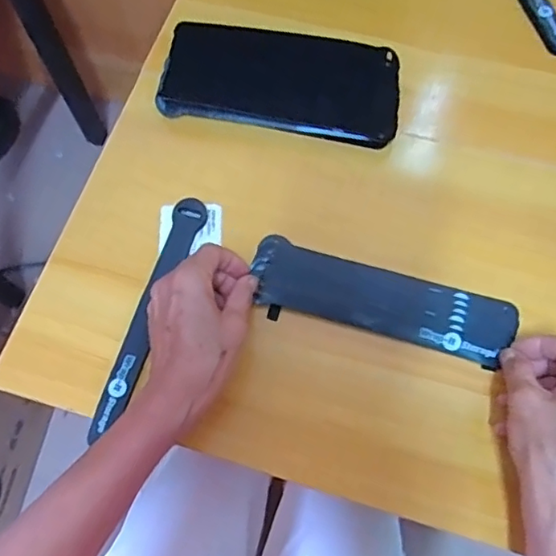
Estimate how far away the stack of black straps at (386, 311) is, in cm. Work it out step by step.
Edge pixels: (251, 264), (514, 339)
True size ≈ 20.6 cm
Apparent size = √((514 − 251)² + (339 − 264)²) = 273 px
Focal length ≈ 560 px
Distance from the camera = focal length × true size / apparent size = 560 × 20.6 / 273 = 42.3 cm
